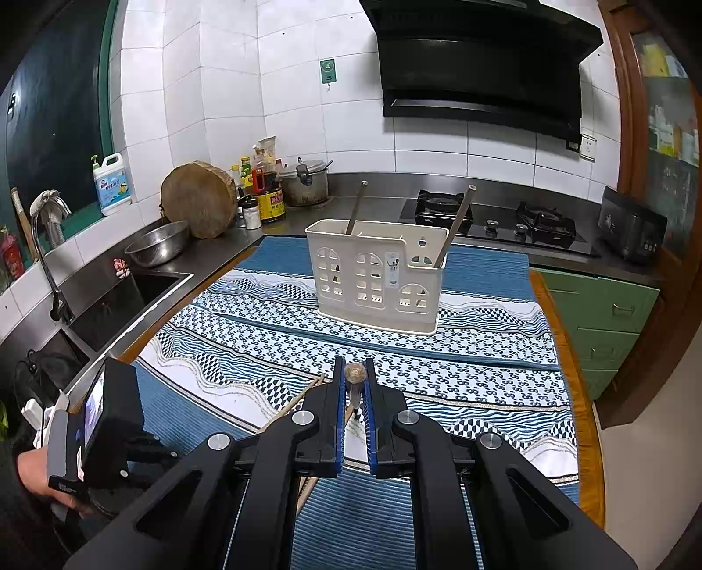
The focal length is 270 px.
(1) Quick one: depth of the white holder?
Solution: The white holder sits about 36.1 cm away.
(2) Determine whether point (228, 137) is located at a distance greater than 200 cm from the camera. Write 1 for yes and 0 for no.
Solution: 0
